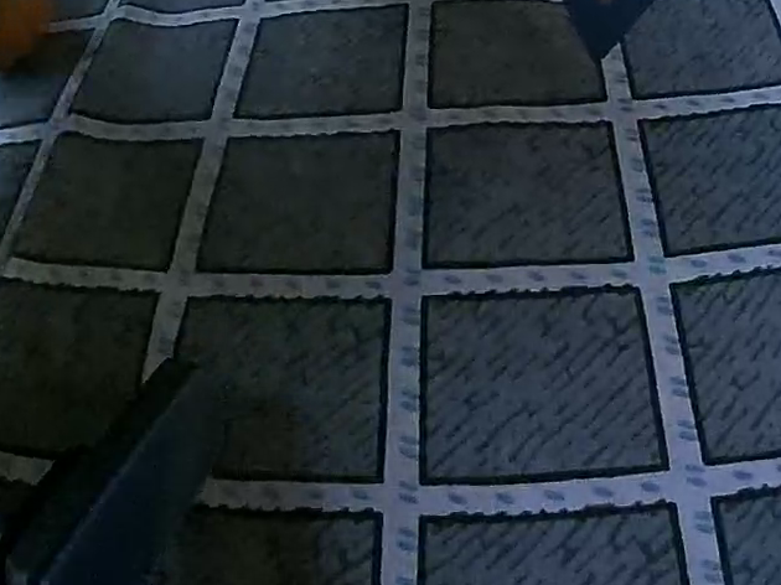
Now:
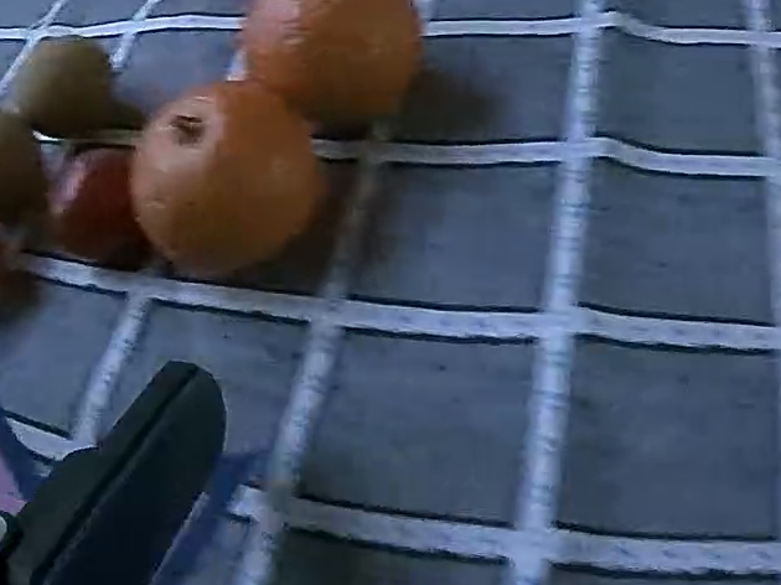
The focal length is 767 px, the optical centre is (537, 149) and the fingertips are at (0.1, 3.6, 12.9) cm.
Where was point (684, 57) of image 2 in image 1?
[177, 37]
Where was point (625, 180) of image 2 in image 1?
[88, 149]
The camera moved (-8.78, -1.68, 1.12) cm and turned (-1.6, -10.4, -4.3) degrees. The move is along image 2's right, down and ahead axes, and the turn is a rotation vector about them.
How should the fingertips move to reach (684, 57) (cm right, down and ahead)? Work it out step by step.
Match in image 1: (177, 37)
Lens distortion: too large to triangulate
Estimated depth ≈ 17.4 cm
Right of the camera = (x - centre x) · depth / focal length = (684 - 537) · 17.4 / 767 = 3.3 cm
Down from the camera = (y - centre y) · depth / focal length = (57 - 149) · 17.4 / 767 = -2.1 cm
Offset = (right, down, depth) - fingertips = (3.3, -2.1, 17.4) - (0.1, 3.6, 12.9) = (3.2, -5.7, 4.5) cm
Would closing now pinch that exact spot? no
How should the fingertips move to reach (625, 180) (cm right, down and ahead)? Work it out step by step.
Match in image 1: (88, 149)
Lens distortion: too large to triangulate
Estimated depth ≈ 15.2 cm
Right of the camera = (x - centre x) · depth / focal length = (625 - 537) · 15.2 / 767 = 1.7 cm
Down from the camera = (y - centre y) · depth / focal length = (180 - 149) · 15.2 / 767 = 0.6 cm
Offset = (right, down, depth) - fingertips = (1.7, 0.6, 15.2) - (0.1, 3.6, 12.9) = (1.6, -3.0, 2.3) cm
Would closing now pinch that exact spot? no
